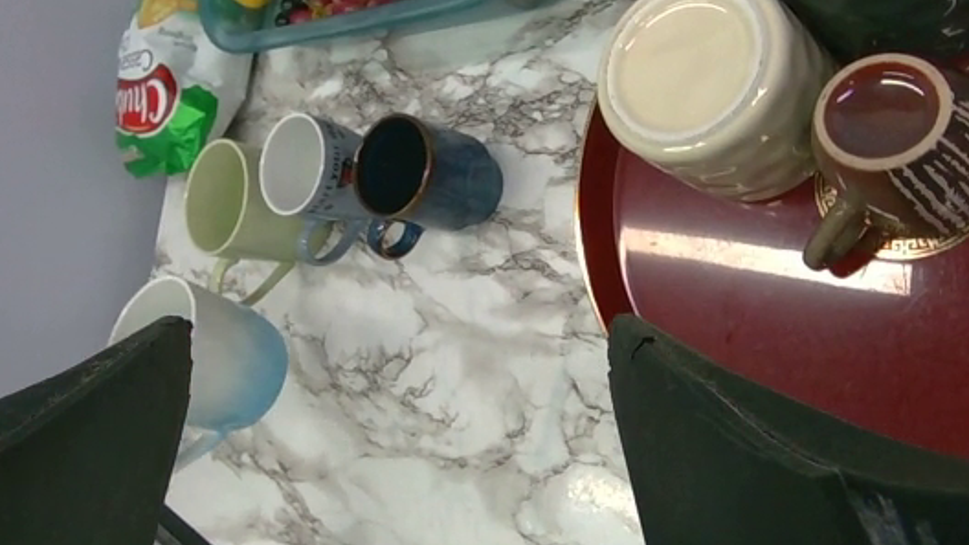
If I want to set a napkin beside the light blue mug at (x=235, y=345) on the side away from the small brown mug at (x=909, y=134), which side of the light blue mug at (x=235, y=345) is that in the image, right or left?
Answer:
Left.
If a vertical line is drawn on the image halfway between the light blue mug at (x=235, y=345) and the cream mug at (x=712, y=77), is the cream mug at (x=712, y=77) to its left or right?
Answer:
Right.
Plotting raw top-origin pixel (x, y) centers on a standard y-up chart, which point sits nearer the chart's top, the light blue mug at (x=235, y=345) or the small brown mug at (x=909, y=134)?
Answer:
The light blue mug.
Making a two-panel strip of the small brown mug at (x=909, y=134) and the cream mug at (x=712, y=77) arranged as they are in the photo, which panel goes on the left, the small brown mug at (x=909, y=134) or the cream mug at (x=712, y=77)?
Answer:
The cream mug.
